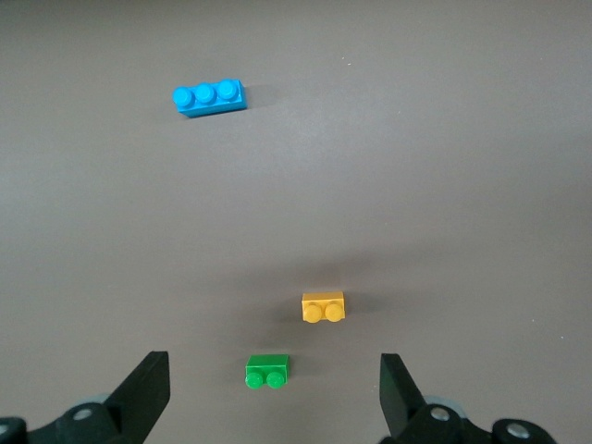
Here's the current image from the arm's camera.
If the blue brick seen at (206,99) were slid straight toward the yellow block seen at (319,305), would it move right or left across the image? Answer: Right.
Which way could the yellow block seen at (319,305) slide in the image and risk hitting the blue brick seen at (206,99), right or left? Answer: Left.
